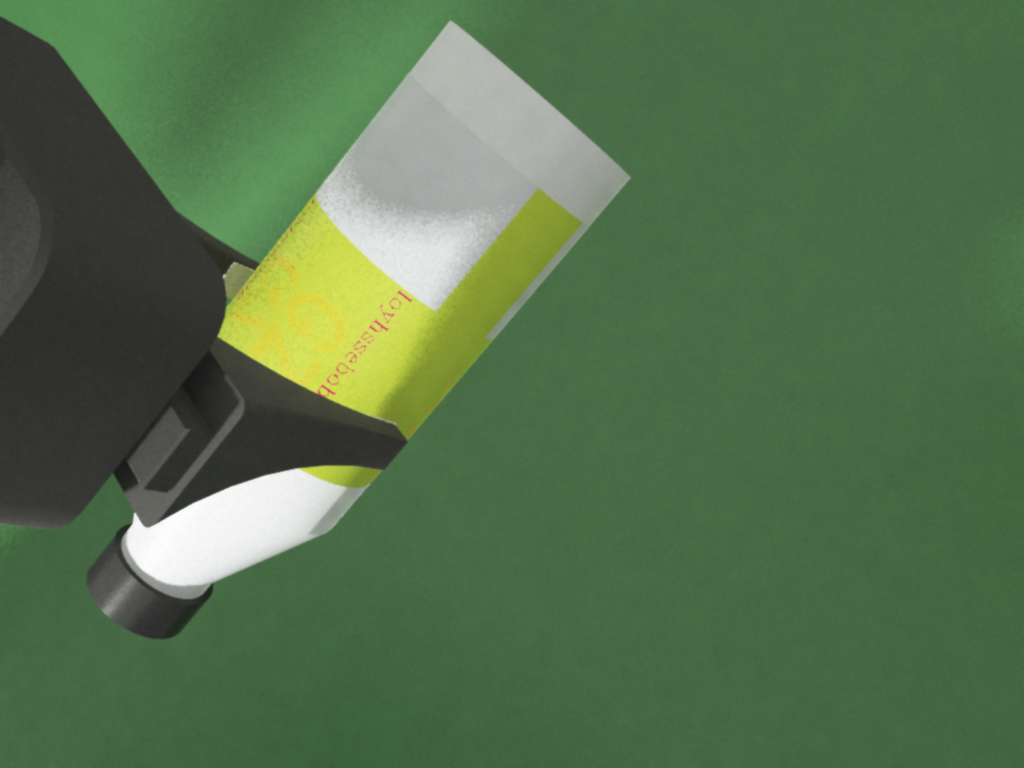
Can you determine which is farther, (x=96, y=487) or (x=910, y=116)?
(x=910, y=116)

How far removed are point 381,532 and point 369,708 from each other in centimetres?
22.1

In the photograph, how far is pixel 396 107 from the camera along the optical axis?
23.5 cm

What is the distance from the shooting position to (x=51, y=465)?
16.4cm

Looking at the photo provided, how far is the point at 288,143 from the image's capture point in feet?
4.97

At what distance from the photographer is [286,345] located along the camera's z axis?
9.30 inches

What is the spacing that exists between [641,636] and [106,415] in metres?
1.20

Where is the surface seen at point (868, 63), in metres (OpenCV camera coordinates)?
(0.498, -0.448, 1.454)

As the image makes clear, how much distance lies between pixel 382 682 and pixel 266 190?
70.9 centimetres

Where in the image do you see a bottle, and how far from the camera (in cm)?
(379, 304), 23.2 cm

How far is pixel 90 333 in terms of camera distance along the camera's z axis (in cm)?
15.1

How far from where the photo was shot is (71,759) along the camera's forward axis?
1331 millimetres

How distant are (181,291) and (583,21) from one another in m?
1.46

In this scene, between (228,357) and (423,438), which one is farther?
(423,438)

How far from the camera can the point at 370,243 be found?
0.23 meters

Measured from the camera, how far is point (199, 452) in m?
0.17

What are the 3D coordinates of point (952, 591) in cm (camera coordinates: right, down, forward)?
(53.9, 25.4, 127.2)
